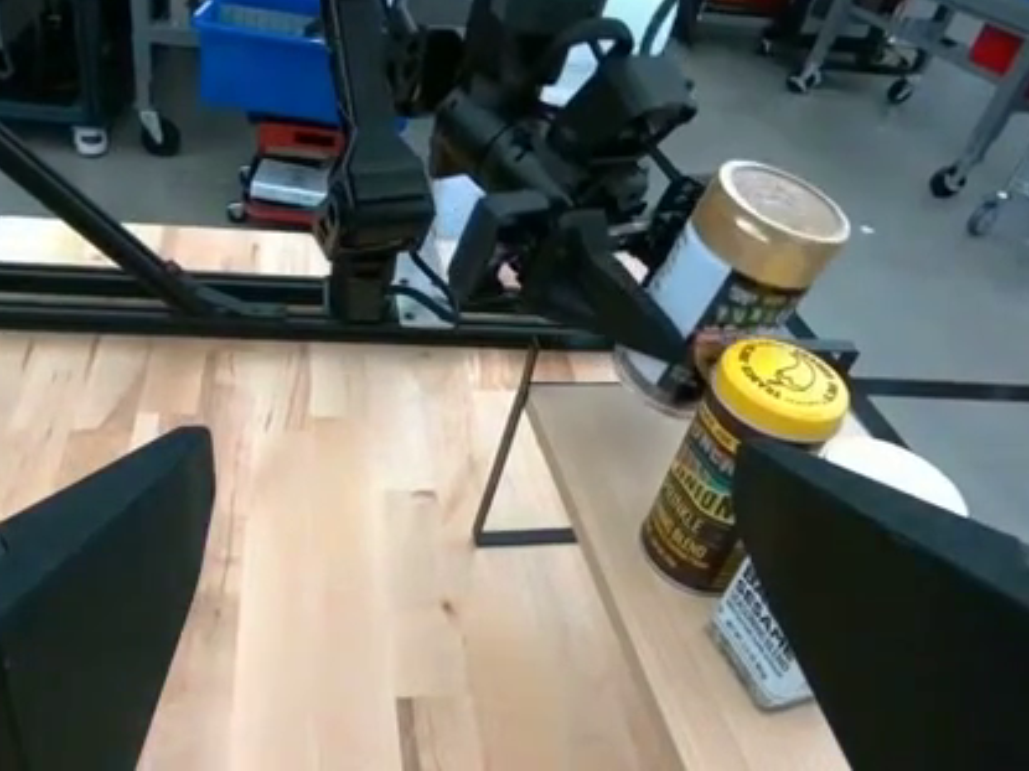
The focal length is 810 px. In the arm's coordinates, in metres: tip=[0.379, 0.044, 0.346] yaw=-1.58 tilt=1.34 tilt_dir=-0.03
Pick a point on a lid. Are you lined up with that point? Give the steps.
Lid: pixel (782, 390)
Going straight down, the gripper lands: below the picture
Error right in the picture ≈ 0.142 m
Error up in the picture ≈ 0.159 m
Picture right, in the arm's axes = (cos(yaw), sin(yaw)) = (cos(-1.58), sin(-1.58)) = (-0.009, -1.000)
Picture up, in the arm's axes = (-sin(yaw), cos(yaw)) = (1.000, -0.009)
Move = error right × picture right + error up × picture up = 0.142 × (-0.009, -1.000) + 0.159 × (1.000, -0.009) = (0.158, -0.143) m
Target = tip + move = (0.379, 0.044) + (0.158, -0.143) = (0.537, -0.099) m
Distance to move = √(0.158² + (-0.143)²) = 0.213 m
Lined up (within 0.02 m)? 0.213 ≥ 0.02, so no
